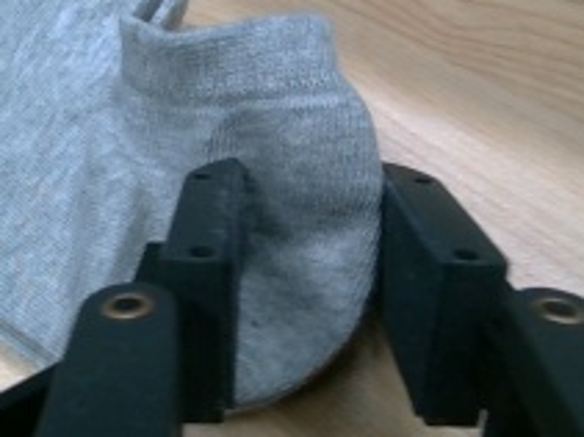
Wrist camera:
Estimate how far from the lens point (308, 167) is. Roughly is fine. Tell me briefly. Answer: Looks like 9 cm.
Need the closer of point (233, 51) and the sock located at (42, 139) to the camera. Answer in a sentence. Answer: I'd say point (233, 51).
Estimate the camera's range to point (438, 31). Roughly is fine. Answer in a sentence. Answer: The camera is 14 cm from point (438, 31).
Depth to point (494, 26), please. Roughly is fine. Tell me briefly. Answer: 14 cm from the camera.
